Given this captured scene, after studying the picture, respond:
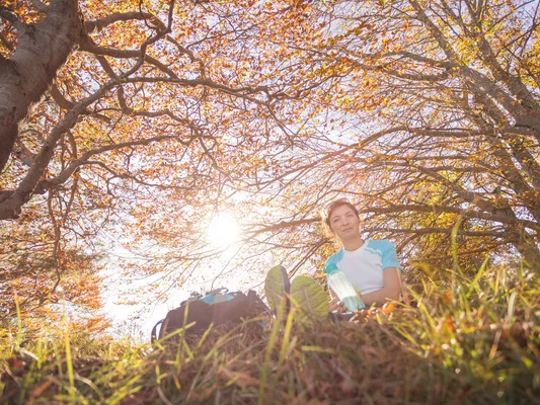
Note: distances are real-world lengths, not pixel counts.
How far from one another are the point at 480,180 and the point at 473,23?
2.77m

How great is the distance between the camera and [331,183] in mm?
5560

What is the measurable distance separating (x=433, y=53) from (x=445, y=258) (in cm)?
540

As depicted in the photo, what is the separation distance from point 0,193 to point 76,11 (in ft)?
7.63

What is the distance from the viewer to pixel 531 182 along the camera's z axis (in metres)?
5.80

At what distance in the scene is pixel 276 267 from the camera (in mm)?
1903

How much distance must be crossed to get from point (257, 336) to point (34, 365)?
3.19 feet

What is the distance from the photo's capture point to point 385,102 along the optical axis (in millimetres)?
4660

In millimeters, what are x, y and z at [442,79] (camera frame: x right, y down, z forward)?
(3424, -2441, 6021)

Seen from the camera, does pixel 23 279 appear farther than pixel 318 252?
Yes

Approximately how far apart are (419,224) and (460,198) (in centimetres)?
83

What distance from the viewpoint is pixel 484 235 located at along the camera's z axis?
5351 millimetres

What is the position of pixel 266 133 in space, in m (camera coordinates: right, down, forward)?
(-0.04, -1.21, 5.40)

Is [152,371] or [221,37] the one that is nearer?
[152,371]

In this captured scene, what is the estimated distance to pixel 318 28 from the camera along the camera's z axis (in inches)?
201

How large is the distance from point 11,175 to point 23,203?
4.83 m

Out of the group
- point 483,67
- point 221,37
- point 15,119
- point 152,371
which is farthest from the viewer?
point 221,37

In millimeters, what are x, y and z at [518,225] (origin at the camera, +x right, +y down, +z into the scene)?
(4120, 379, 4989)

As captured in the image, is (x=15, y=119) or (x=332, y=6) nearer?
(x=15, y=119)

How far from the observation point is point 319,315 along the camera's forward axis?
1459 millimetres

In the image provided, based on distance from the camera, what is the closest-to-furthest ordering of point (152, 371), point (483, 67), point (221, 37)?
point (152, 371)
point (483, 67)
point (221, 37)

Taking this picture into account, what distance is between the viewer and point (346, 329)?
128cm

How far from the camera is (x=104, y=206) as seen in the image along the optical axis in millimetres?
6939
